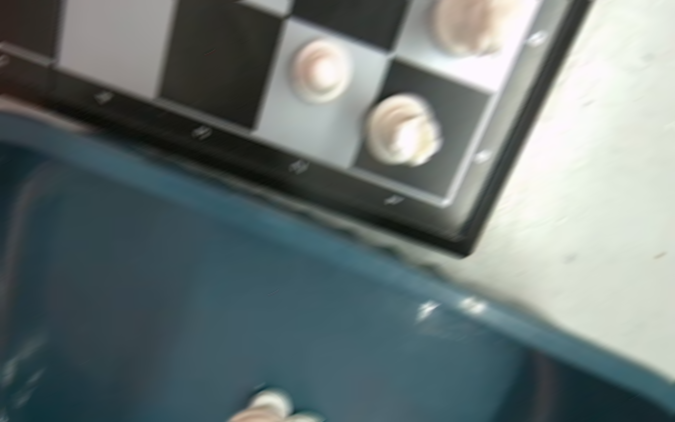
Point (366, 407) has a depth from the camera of 19 centimeters.
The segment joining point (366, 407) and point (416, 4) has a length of 13 centimeters.
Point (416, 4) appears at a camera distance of 15 centimeters.
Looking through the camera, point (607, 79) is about 17 centimeters away.
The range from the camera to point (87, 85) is 14 centimeters.
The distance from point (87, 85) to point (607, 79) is 16 centimeters.
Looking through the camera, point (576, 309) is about 19 centimeters away.
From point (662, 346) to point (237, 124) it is 17 centimeters.
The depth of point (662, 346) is 20 centimeters.
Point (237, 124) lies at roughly 15 centimeters from the camera.
